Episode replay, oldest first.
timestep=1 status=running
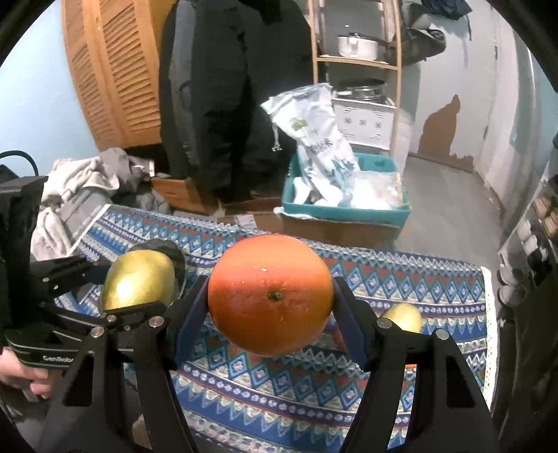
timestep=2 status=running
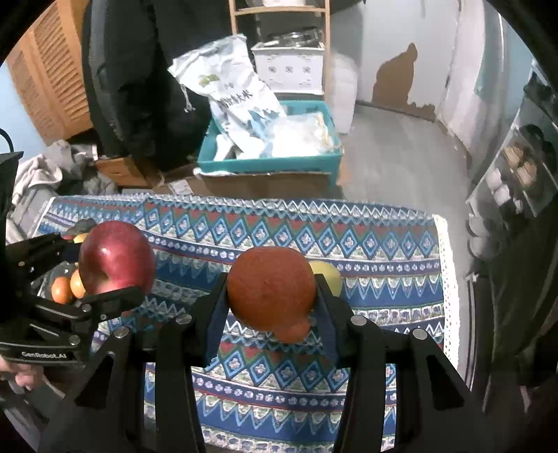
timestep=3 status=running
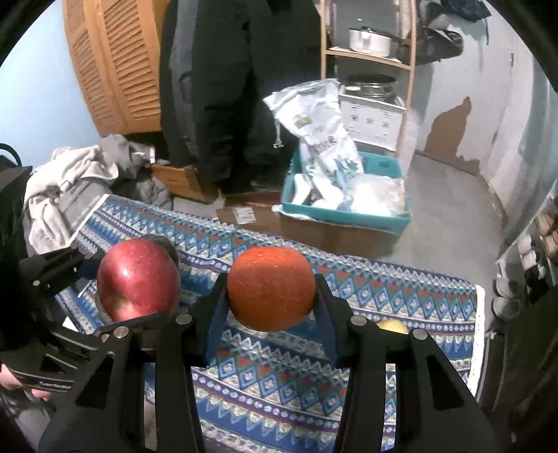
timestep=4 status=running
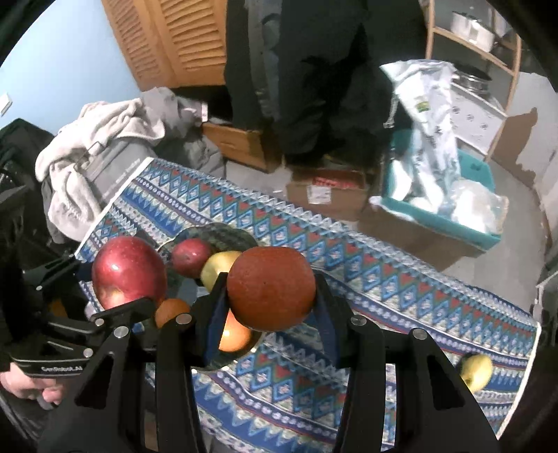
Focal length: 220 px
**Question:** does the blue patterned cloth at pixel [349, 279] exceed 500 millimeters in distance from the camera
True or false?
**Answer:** False

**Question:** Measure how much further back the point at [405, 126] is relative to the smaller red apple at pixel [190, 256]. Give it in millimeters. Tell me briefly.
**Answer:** Around 102 millimeters deeper.

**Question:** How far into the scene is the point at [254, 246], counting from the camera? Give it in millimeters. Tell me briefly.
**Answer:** It's 318 millimeters away.

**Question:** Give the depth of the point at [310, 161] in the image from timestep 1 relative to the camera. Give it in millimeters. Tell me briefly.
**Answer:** Approximately 565 millimeters.

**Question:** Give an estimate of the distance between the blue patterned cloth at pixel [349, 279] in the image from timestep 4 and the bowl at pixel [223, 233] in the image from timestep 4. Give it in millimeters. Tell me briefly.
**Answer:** I'd say 207 millimeters.

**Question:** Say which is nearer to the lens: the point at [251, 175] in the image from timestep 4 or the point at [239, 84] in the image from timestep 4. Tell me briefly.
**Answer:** The point at [239, 84] in the image from timestep 4 sits closer.

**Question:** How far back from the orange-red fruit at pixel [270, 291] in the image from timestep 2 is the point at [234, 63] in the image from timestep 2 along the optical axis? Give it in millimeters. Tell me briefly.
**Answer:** Roughly 361 millimeters.

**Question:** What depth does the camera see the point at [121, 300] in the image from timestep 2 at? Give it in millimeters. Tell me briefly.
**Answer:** The point at [121, 300] in the image from timestep 2 sits about 113 millimeters away.

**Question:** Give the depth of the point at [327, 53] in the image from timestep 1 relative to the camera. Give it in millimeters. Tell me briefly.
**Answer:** Roughly 648 millimeters.

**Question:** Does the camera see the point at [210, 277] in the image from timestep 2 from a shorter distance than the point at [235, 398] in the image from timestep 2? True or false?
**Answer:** False

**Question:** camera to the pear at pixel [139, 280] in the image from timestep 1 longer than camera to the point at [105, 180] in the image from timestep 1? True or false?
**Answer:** False

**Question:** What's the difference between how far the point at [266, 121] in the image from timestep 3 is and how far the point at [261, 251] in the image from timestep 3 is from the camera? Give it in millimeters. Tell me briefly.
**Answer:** About 473 millimeters further away.

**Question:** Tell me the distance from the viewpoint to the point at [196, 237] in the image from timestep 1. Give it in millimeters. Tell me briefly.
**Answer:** That's 475 millimeters.

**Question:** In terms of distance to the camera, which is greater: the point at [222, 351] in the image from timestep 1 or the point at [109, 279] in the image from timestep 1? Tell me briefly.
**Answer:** The point at [222, 351] in the image from timestep 1 is farther.

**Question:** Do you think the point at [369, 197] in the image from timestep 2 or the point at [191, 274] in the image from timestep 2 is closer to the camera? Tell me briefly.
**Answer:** Going with the point at [191, 274] in the image from timestep 2.

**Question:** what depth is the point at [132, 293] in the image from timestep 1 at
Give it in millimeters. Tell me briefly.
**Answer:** Its depth is about 133 millimeters.

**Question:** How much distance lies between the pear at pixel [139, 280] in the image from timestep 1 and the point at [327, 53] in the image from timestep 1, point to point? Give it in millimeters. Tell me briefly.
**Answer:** Close to 965 millimeters.

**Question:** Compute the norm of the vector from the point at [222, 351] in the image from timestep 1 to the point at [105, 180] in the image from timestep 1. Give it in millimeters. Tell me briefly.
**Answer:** I'd say 748 millimeters.

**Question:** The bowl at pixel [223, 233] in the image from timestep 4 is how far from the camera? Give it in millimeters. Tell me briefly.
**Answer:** The camera is 343 millimeters from the bowl at pixel [223, 233] in the image from timestep 4.

